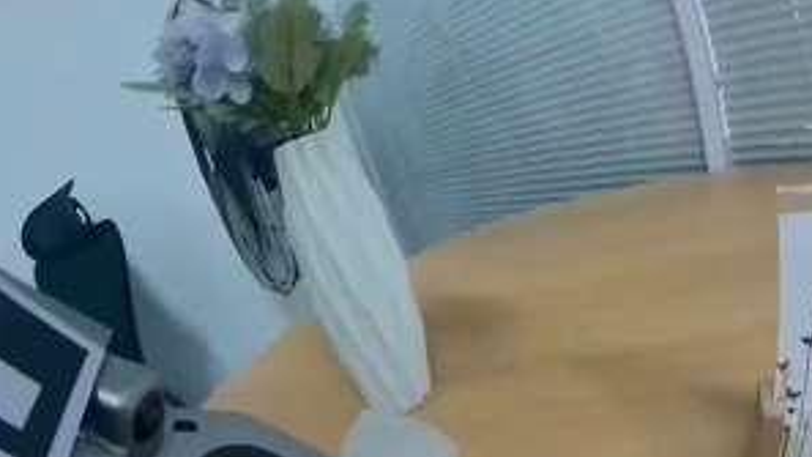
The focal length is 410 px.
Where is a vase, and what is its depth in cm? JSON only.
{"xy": [337, 220], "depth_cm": 25.7}
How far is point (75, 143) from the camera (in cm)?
111.3
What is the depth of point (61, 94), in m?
1.077
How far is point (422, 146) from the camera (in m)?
1.177
